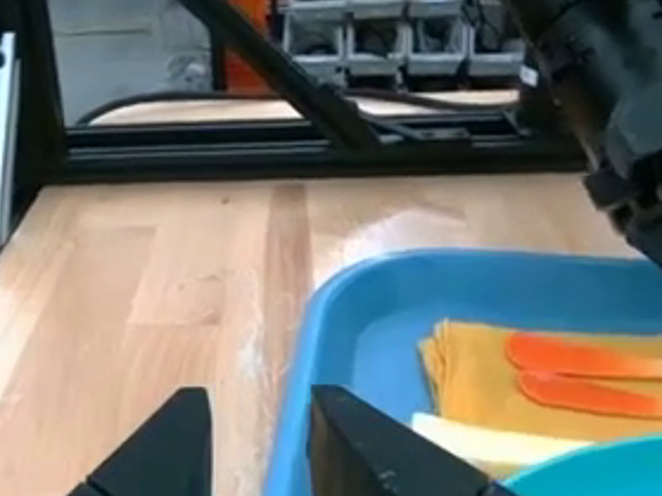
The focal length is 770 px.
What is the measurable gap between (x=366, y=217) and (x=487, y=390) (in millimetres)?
188

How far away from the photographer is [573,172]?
1.785 feet

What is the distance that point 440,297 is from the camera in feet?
1.23

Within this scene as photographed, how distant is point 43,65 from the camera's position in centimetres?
48.7

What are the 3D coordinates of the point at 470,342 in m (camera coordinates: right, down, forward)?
(0.057, 0.041, 0.339)

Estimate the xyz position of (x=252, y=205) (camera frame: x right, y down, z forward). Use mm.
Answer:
(-52, -27, 496)

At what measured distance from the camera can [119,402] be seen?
1.034ft

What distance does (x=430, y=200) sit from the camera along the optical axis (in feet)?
1.66

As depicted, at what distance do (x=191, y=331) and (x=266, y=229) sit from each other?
0.12 m

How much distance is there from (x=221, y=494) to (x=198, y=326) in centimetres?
11.4

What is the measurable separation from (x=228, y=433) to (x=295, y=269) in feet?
0.44

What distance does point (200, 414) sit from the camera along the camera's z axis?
0.09 meters

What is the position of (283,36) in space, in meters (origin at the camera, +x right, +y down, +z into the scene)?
(-0.139, -0.577, 2.144)

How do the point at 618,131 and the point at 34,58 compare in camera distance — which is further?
the point at 34,58

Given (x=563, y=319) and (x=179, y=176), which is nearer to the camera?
(x=563, y=319)

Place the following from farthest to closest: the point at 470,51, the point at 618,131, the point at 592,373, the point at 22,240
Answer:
the point at 470,51
the point at 22,240
the point at 592,373
the point at 618,131

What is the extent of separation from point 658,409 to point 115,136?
39.3 cm

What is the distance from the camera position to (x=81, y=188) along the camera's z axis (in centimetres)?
51.7

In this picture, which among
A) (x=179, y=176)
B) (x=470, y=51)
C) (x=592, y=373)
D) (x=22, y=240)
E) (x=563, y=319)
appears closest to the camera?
(x=592, y=373)

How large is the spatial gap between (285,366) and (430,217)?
0.576 ft

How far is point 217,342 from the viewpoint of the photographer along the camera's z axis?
1.175 feet

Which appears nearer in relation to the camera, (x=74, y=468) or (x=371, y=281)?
(x=74, y=468)

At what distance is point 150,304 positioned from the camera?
384mm
